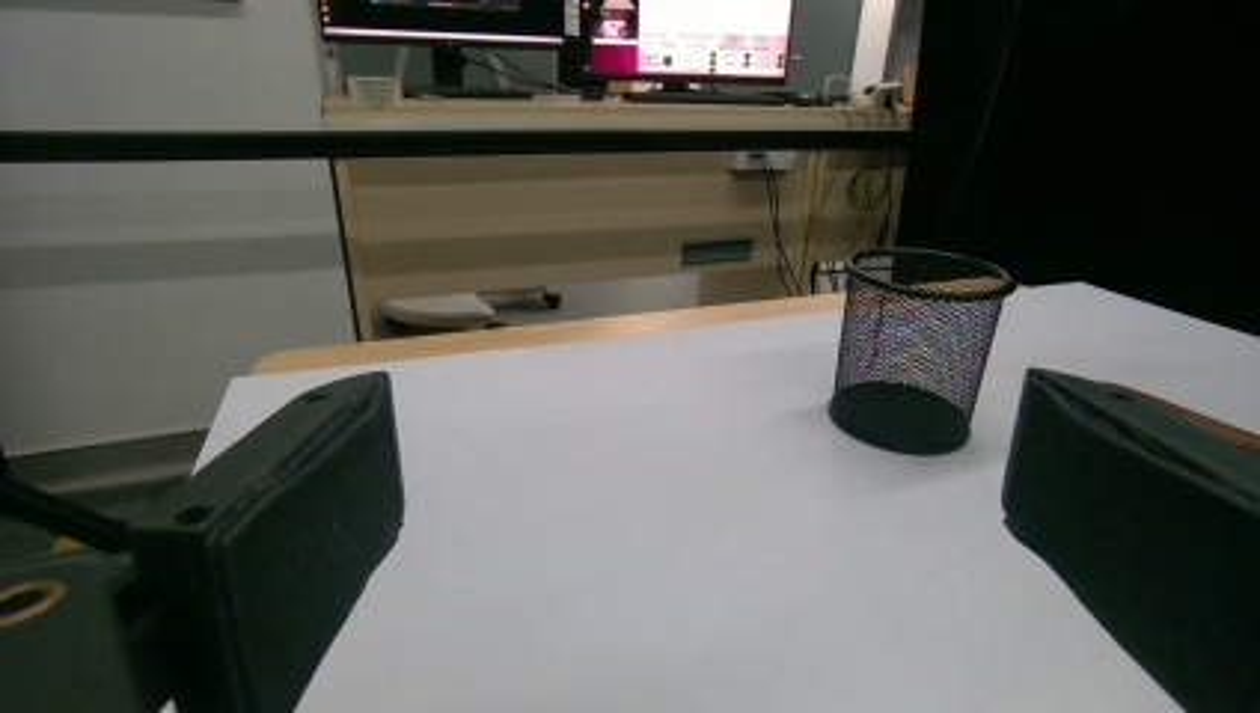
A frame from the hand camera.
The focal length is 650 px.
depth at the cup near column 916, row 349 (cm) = 34.3
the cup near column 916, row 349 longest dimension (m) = 0.128
